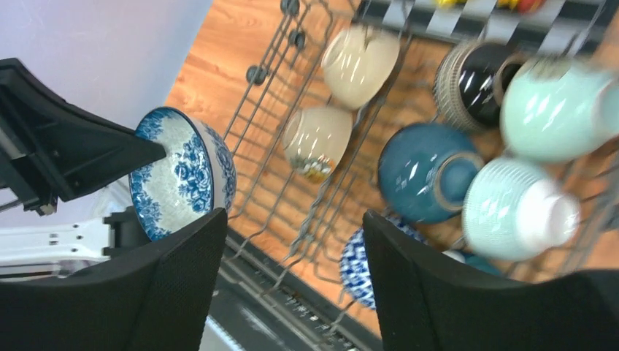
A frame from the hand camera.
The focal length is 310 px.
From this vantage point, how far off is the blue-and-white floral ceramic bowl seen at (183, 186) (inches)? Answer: Approximately 11.7 inches.
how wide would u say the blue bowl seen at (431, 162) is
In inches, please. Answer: Roughly 3.8 inches.
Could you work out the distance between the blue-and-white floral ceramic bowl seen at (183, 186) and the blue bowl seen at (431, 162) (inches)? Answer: Estimated: 9.6 inches.
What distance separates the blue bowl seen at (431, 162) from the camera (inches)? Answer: Maybe 12.5 inches.
